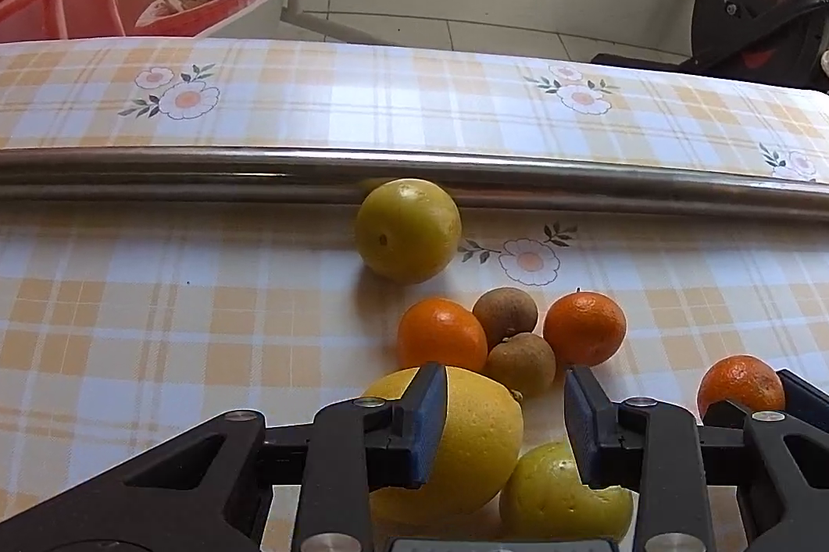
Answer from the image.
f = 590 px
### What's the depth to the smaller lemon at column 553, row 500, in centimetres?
18.0 centimetres

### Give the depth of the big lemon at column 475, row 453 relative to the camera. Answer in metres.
0.176 metres

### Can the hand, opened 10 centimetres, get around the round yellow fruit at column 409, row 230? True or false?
true

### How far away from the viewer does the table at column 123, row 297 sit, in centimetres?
22.3 centimetres

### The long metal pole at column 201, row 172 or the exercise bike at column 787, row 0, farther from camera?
the exercise bike

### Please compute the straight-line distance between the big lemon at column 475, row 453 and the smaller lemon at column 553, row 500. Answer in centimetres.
3.2 centimetres

